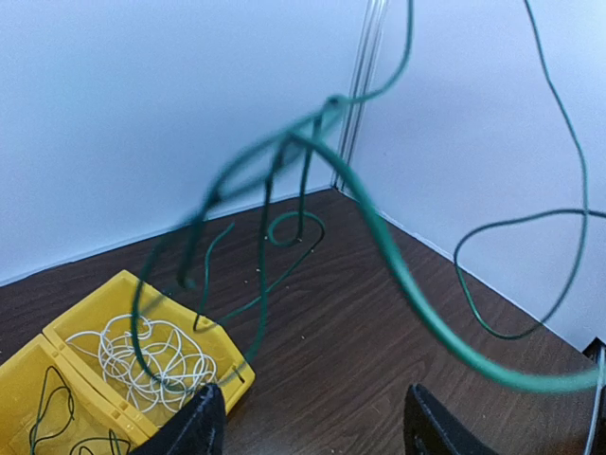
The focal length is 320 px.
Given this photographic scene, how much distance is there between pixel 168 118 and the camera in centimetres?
44.4

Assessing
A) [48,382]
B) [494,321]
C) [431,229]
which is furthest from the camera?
[431,229]

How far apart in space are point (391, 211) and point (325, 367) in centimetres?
46.5

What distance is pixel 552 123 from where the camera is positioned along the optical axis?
0.41 metres

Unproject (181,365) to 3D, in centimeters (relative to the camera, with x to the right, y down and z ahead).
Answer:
(-14.2, 14.1, 31.2)

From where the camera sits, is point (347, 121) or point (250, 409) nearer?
point (250, 409)

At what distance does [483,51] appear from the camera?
458 mm

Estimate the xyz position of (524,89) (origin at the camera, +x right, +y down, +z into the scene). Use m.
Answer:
(0.370, -0.255, 0.427)

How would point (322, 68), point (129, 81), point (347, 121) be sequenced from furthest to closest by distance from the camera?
point (347, 121), point (322, 68), point (129, 81)

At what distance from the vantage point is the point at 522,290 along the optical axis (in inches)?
20.28

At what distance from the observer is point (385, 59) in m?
0.62

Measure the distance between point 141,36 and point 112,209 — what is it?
0.898ft

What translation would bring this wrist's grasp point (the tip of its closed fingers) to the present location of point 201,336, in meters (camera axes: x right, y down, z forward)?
(-0.107, 0.043, 0.193)

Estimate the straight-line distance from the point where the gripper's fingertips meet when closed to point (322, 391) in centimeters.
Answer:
25.9

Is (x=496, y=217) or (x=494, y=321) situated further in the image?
(x=496, y=217)

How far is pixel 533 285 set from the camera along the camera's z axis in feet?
1.65

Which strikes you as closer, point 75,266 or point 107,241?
point 75,266

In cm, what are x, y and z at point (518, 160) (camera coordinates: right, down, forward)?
(37.1, -13.6, 47.7)

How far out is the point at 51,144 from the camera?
33.2 cm

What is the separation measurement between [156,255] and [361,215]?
1.354 ft

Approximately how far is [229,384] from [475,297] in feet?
1.42

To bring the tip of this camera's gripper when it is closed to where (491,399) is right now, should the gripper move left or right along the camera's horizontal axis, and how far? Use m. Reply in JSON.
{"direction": "right", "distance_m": 0.232}

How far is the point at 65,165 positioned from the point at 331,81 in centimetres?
53.7

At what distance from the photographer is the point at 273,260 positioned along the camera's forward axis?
50.0cm

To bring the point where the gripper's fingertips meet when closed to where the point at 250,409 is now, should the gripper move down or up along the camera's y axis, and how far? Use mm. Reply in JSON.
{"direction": "down", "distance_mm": 124}

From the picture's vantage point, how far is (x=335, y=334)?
0.40 meters

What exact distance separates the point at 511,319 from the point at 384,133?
47.3 centimetres
